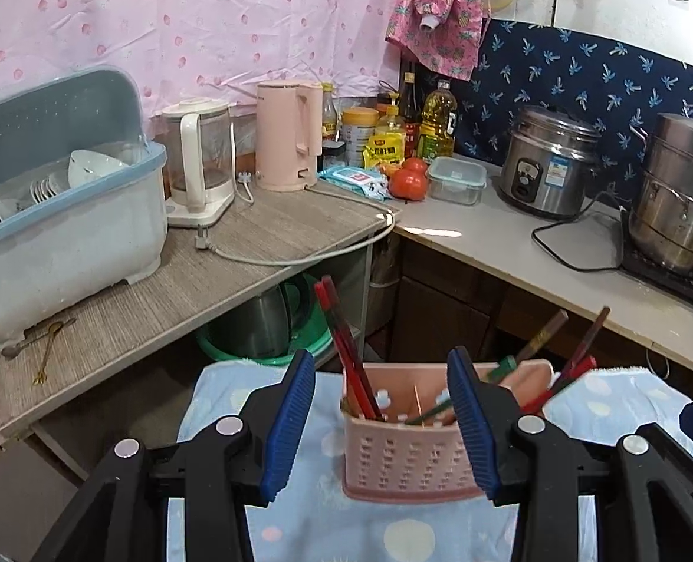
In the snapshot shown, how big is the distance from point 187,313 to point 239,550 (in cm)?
45.5

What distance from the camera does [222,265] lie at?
1.811 ft

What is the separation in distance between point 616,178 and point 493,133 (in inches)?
17.88

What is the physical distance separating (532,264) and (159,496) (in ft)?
2.341

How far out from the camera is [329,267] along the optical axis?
0.898 m

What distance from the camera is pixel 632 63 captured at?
0.638m

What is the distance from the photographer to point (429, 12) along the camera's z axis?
0.801 meters

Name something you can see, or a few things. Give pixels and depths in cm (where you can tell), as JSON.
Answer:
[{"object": "dish rack", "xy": [49, 227]}, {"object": "blue towel", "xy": [379, 545], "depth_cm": 27.7}, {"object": "pink perforated utensil holder", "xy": [407, 445], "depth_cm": 25.9}]

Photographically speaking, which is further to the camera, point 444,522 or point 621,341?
point 621,341

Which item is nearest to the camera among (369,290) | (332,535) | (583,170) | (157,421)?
(332,535)

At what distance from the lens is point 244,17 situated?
630 mm

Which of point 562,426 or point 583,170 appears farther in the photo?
point 583,170

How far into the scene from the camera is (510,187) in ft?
2.739

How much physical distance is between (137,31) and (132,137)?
22.0 centimetres

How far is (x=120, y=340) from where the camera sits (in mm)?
404

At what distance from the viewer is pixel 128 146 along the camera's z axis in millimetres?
508

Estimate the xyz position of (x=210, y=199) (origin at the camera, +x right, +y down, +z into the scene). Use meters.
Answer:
(-0.269, -0.156, 0.664)

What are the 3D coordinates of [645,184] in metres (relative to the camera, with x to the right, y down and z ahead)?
(0.642, -0.202, 0.566)
